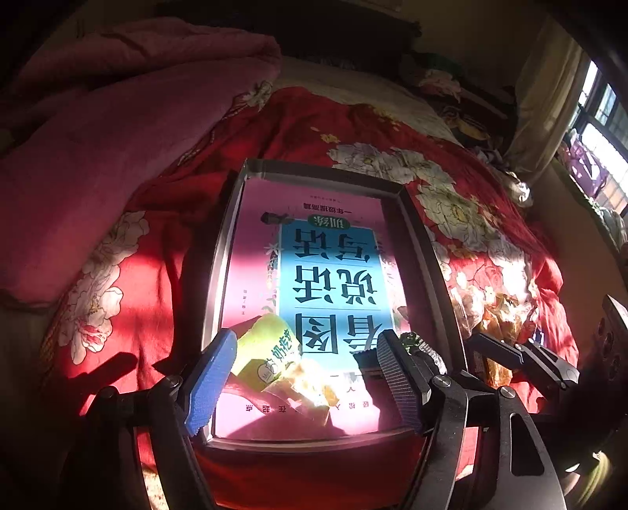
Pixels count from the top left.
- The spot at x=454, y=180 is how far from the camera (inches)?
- 17.1 in
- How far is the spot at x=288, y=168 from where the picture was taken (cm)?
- 29.0 cm
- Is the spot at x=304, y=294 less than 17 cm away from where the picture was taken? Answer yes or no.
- No
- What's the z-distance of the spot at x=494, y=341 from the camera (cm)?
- 15.1 cm
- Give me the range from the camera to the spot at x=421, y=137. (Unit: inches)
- 21.3 in
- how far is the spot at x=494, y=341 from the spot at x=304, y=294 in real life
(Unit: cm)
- 17.7 cm
